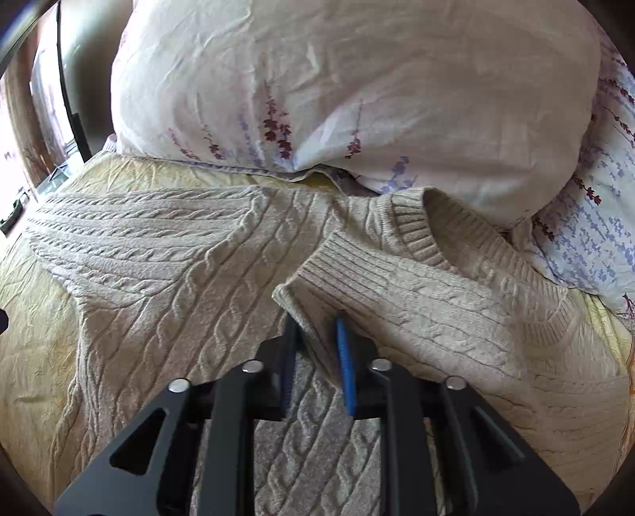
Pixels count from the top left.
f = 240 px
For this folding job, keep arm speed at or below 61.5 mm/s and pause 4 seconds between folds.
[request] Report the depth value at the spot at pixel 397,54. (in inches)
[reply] 3.4 in
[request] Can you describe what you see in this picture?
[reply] A beige cable-knit sweater lies partly folded on a yellowish sheet, with floral-patterned pillows behind it and two dark gripper fingers reaching in from the bottom.
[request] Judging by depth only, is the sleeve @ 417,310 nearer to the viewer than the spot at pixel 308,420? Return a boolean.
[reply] False
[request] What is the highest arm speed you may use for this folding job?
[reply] The highest arm speed I may use is 61.5 mm/s.
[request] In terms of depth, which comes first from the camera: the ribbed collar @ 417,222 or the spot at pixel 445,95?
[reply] The spot at pixel 445,95
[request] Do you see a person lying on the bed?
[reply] No, there is no person on the bed.
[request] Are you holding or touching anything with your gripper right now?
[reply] My fingers are apart over the knitted sweater, and I can't see a clear grip on it.
